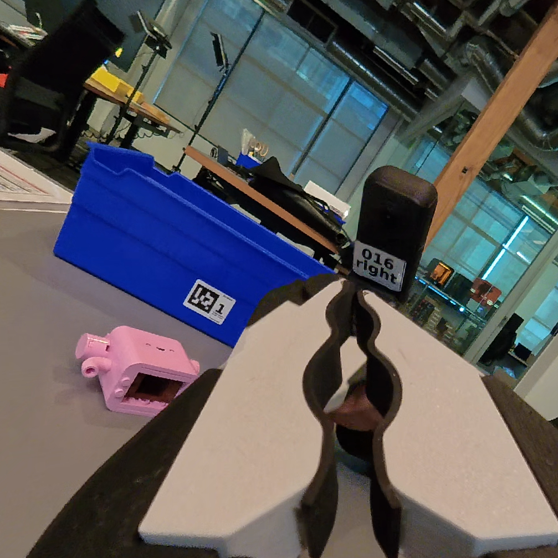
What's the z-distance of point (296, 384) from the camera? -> Approx. 91mm
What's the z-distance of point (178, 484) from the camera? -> Approx. 73mm
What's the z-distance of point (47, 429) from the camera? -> Approx. 236mm
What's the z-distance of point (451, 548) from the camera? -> Approx. 58mm
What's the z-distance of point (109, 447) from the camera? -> Approx. 244mm
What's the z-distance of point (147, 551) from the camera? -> Approx. 63mm
